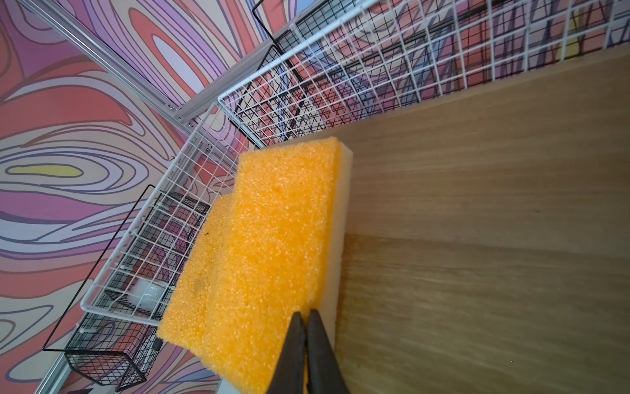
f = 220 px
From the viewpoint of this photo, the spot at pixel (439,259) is 0.10 m away.
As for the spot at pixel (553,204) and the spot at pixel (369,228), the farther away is the spot at pixel (369,228).
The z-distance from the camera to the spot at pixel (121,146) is 0.55 m.
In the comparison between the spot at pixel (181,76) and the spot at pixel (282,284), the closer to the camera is the spot at pixel (282,284).
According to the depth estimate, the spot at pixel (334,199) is 0.11 m from the camera.
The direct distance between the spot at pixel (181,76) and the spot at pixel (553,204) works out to 0.64 m.
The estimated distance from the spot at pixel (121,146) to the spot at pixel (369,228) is 0.66 m.
